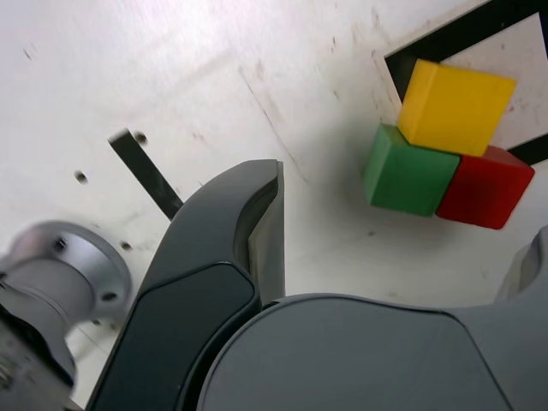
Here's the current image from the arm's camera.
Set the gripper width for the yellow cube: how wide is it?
0.052 m
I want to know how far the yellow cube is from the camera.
0.173 m
